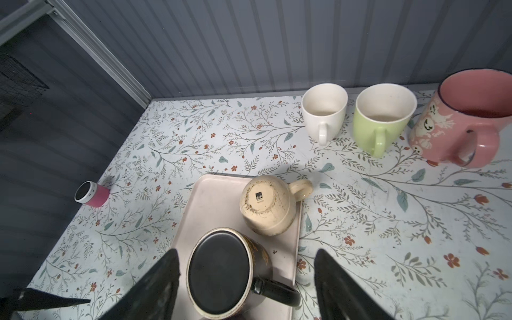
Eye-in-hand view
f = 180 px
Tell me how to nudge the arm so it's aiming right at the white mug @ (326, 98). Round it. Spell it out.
Right by sixteen centimetres; up by two centimetres.
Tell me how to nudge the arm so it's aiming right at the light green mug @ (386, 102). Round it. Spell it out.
Right by twenty-five centimetres; up by two centimetres.
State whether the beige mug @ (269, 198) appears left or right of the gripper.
Right.
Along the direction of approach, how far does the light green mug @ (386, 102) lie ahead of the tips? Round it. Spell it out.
Twenty-seven centimetres.
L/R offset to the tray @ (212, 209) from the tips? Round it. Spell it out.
Left by nine centimetres.
